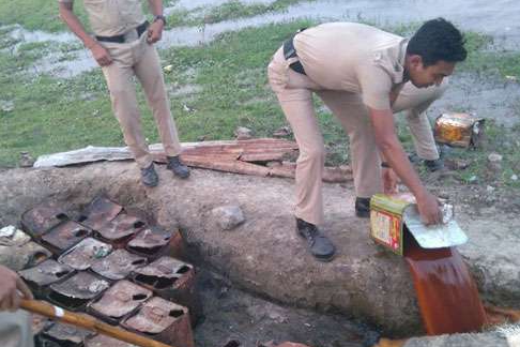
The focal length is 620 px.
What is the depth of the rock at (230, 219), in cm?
511.7
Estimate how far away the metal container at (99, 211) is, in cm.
538.7
